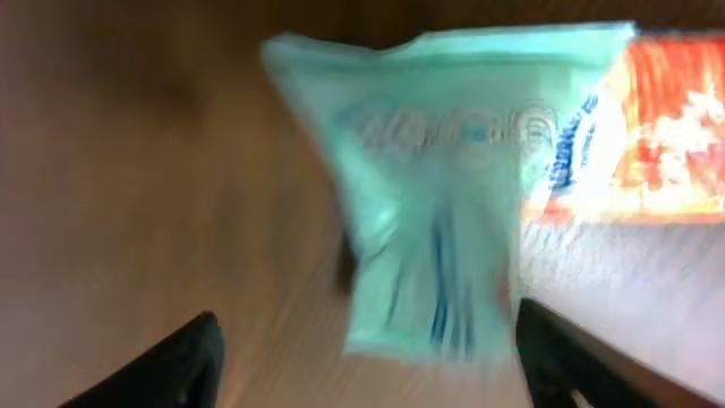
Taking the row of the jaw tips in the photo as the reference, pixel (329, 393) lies below it.
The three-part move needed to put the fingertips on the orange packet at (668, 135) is 8.8 centimetres right, 4.5 centimetres up and 3.1 centimetres forward.
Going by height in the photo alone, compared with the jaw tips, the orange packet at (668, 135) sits higher.
